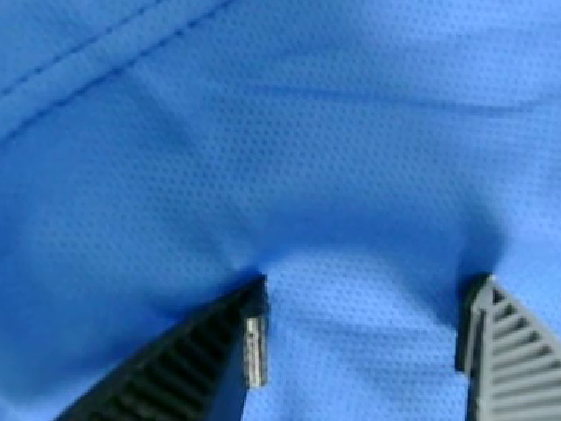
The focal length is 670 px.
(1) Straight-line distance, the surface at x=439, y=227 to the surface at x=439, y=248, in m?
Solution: 0.004 metres.
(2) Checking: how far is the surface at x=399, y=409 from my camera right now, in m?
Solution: 0.139 metres.
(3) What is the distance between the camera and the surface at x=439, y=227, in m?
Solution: 0.125 metres.
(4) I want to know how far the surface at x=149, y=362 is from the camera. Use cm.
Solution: 10.2 centimetres.
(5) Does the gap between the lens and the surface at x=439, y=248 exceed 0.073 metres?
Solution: Yes.
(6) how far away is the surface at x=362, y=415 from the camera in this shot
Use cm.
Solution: 14.0 centimetres.
